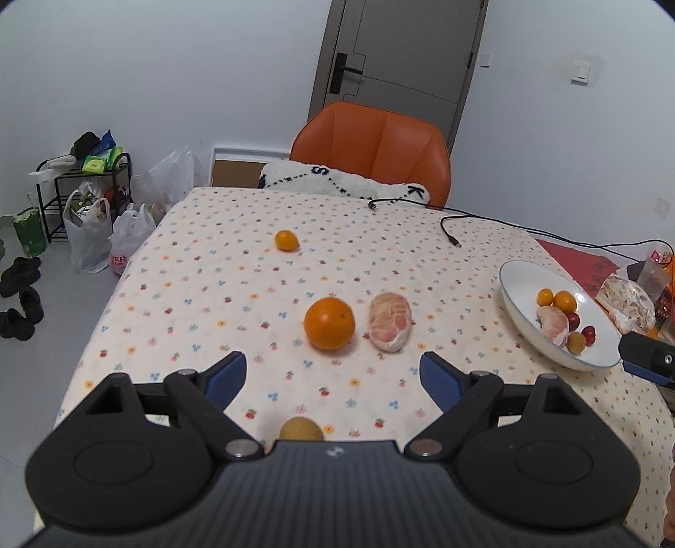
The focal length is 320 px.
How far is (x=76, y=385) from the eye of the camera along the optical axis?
16.4 centimetres

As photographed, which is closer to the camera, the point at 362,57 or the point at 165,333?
the point at 165,333

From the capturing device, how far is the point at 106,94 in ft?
3.80

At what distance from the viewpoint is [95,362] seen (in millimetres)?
185

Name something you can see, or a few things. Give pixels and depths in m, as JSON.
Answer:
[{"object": "worktop", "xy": [202, 304], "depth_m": 0.267}, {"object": "brownish fruit", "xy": [302, 429], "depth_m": 0.170}, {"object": "small orange", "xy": [287, 241], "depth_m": 0.360}]

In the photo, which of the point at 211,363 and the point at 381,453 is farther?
the point at 211,363

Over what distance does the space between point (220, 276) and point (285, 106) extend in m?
1.49

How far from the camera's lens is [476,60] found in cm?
137.0

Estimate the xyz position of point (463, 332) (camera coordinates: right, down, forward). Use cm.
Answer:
(13.2, 5.2, 30.2)

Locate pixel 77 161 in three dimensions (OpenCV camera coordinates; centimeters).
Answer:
(-140.9, -66.1, 119.2)

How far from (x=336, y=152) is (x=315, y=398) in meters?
0.83

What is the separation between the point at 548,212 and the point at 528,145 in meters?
0.34

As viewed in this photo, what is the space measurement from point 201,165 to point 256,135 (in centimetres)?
33.6

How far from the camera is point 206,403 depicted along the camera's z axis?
77 millimetres

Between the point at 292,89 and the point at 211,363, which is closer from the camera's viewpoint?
the point at 211,363

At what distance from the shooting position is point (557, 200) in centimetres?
97.8

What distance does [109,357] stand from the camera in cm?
19.3

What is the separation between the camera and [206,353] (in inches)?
8.79
